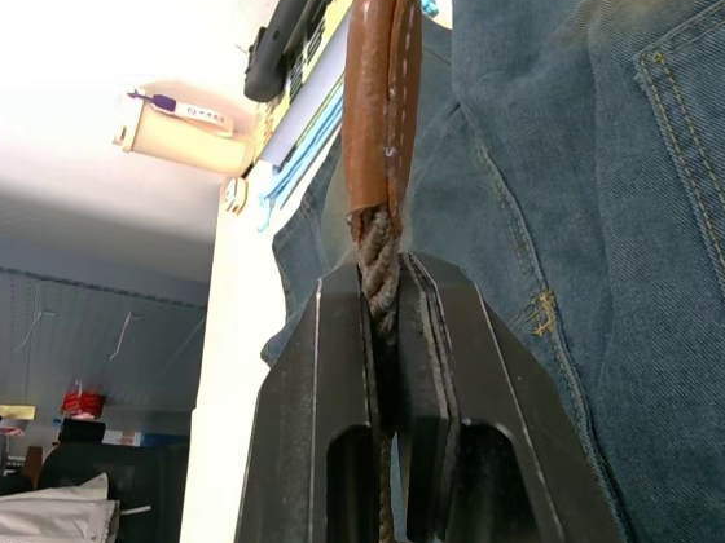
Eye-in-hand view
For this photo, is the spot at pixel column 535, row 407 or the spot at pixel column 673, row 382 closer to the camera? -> The spot at pixel column 535, row 407
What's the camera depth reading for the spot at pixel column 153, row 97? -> 0.692 meters
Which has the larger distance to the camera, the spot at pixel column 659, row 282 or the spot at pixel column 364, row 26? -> The spot at pixel column 659, row 282
